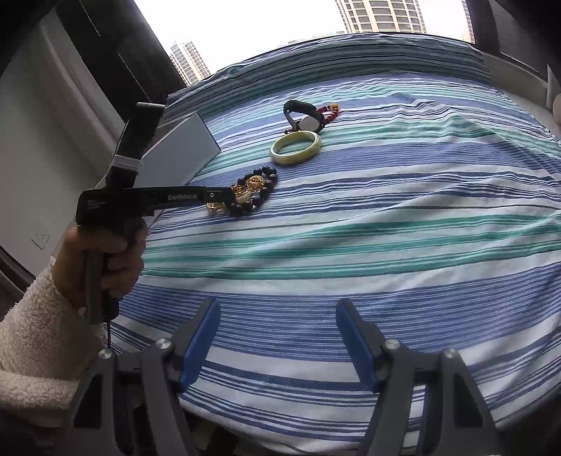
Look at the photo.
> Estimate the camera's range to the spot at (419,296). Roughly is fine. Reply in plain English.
The camera is separated from the spot at (419,296) by 13 cm.
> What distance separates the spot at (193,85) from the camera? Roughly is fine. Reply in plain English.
The camera sees the spot at (193,85) at a depth of 63 cm.
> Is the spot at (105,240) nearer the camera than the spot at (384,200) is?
yes
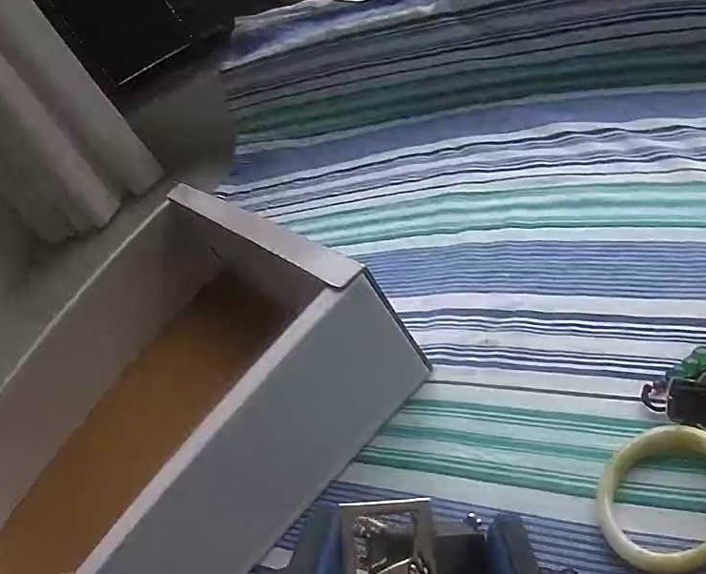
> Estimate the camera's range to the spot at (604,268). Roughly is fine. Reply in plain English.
The camera is separated from the spot at (604,268) by 37 cm.
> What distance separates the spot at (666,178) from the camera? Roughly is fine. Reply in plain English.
The camera sees the spot at (666,178) at a depth of 40 cm.
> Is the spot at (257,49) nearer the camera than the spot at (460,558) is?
no
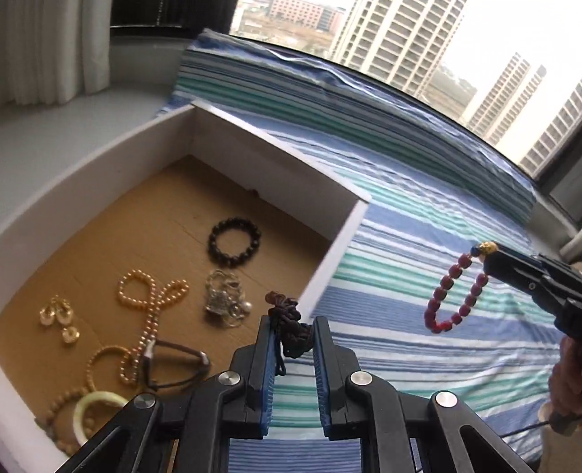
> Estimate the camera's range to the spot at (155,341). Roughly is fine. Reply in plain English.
The camera is separated from the spot at (155,341) by 24 cm.
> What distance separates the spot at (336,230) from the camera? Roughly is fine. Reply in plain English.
The camera sees the spot at (336,230) at a depth of 41 cm.
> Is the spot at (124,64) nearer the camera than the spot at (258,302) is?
no
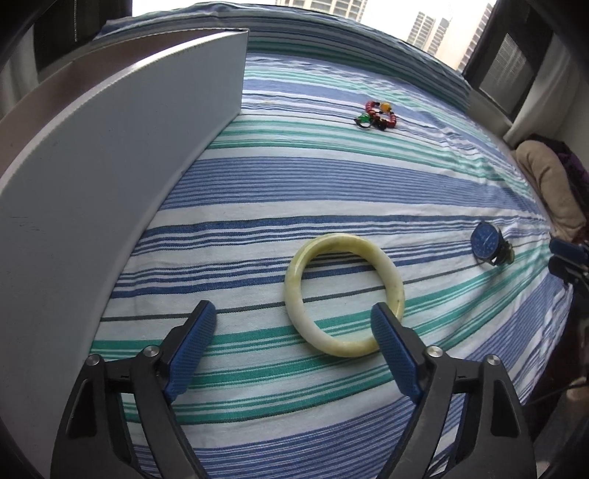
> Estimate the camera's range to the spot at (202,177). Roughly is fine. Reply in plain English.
The camera is separated from the spot at (202,177) by 16 cm.
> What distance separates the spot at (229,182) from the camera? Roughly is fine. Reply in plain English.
The camera sees the spot at (229,182) at a depth of 17 cm.
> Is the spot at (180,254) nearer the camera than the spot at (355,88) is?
yes
